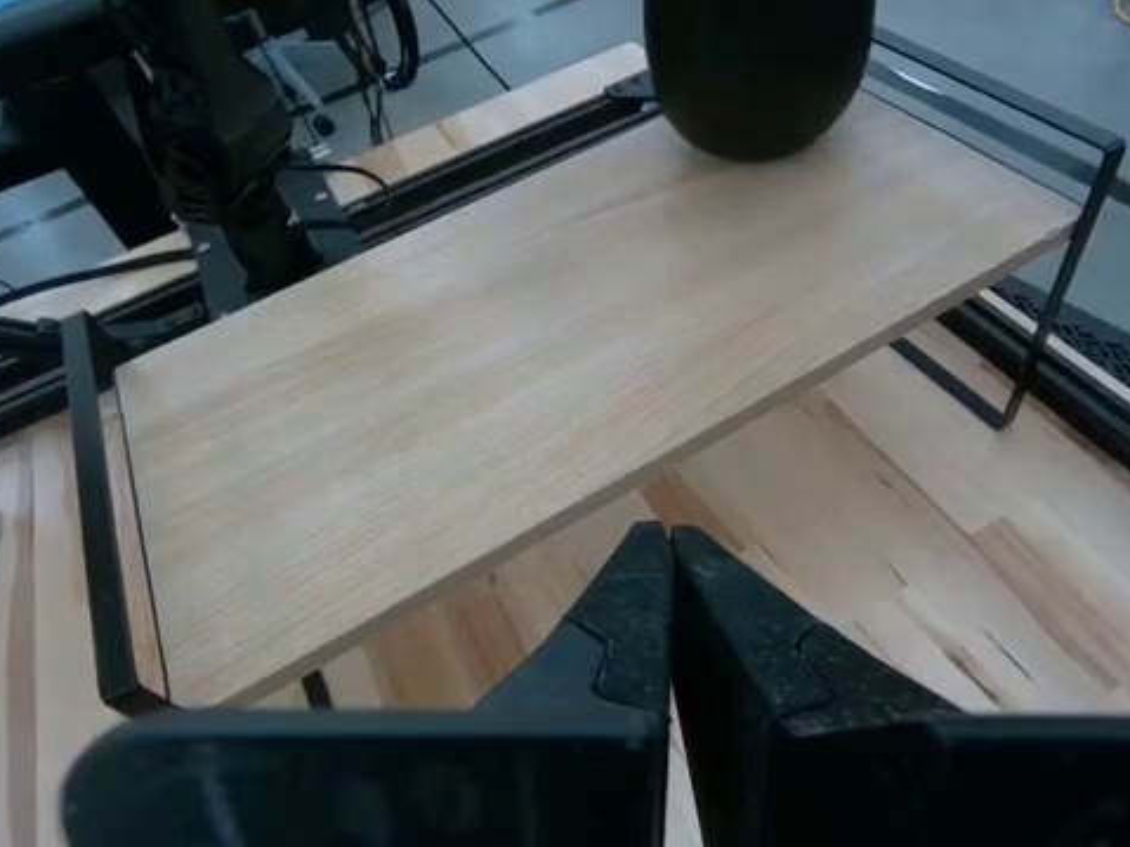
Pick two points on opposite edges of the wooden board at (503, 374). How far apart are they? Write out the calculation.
Actual size: about 39.8 cm
Edge pixels: (149, 552), (962, 146)
Size in the image = sqrt((962 - 149)^2 + (552 - 146)^2) = 909 px
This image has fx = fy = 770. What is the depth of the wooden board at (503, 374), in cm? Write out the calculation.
Depth = focal length * actual size / size in the image = 770 * 39.8 / 909 = 33.7 cm
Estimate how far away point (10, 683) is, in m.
0.438
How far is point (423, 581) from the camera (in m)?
0.267
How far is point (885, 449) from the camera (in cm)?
44.3
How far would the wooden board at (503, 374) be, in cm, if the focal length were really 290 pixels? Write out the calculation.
Depth = focal length * actual size / size in the image = 290 * 39.8 / 909 = 12.7 cm
